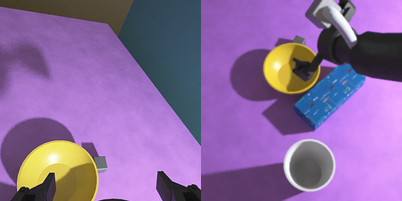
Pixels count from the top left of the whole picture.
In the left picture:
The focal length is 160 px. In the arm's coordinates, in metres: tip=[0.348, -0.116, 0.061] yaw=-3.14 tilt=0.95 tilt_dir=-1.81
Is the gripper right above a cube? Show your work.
Cube: pixel (100, 164)
Where the gripper would land if lowered straight down: (79, 199)
Error right in the picture ≈ 0.033 m
Error up in the picture ≈ 0.056 m
Picture right, in the arm's axes = (cos(yaw), sin(yaw)) = (cos(-3.14), sin(-3.14)) = (-1.000, -0.002)
Picture up, in the arm's axes = (-sin(yaw), cos(yaw)) = (0.002, -1.000)
Move = error right × picture right + error up × picture up = 0.033 × (-1.000, -0.002) + 0.056 × (0.002, -1.000) = (-0.033, -0.056) m
Goal = tip + move = (0.348, -0.116) + (-0.033, -0.056) = (0.315, -0.172) m
Distance to move = √((-0.033)² + (-0.056)²) = 0.065 m
Lined up (within 0.02 m)? 0.065 ≥ 0.02, so no
